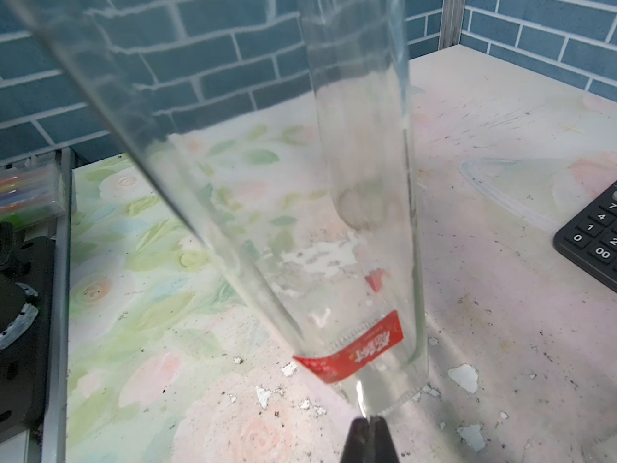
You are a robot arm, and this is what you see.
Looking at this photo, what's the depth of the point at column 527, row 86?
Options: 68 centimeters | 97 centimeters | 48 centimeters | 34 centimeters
48 centimeters

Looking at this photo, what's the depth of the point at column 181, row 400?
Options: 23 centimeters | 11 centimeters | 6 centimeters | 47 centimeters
23 centimeters

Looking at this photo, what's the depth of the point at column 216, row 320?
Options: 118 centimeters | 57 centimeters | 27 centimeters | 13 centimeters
27 centimeters

